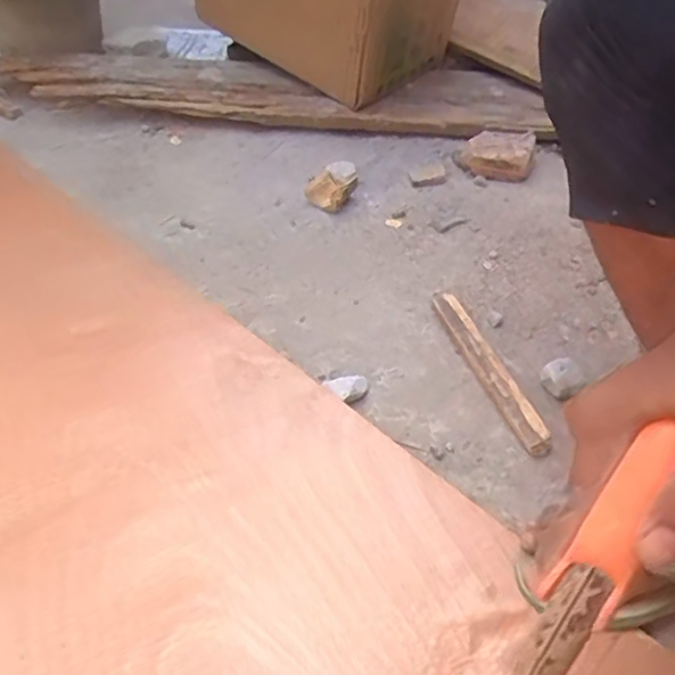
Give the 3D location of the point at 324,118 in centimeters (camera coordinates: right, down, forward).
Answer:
(-2.2, -38.4, 116.1)

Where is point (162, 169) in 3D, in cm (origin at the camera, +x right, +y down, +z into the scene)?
(-30.4, -29.2, 113.9)

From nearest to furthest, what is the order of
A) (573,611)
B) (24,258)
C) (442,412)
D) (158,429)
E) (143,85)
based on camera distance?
(573,611) < (158,429) < (442,412) < (24,258) < (143,85)

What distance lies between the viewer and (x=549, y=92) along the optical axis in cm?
52.5

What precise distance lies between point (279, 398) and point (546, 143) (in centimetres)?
66.8

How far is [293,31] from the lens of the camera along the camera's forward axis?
1.363 meters

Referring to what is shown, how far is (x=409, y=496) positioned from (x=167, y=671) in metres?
0.267

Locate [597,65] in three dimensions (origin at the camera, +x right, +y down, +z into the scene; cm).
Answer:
(18.3, -19.3, 47.4)

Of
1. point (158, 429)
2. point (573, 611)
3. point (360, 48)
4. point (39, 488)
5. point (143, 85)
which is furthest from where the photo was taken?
point (143, 85)

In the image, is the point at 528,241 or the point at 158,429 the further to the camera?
the point at 528,241

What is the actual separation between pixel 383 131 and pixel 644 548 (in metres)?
0.994

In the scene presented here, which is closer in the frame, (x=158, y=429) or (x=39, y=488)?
(x=39, y=488)

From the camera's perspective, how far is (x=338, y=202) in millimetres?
1020

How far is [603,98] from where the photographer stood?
1.571 ft

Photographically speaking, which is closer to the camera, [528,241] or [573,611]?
[573,611]

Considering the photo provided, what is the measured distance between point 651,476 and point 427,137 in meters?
0.945

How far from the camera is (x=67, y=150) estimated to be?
118.5cm

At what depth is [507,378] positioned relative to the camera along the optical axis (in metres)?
0.743

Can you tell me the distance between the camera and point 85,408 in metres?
0.683

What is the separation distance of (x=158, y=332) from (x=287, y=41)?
33.40 inches

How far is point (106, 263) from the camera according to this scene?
909mm

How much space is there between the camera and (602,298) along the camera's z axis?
0.853 meters

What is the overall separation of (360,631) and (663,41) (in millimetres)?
473
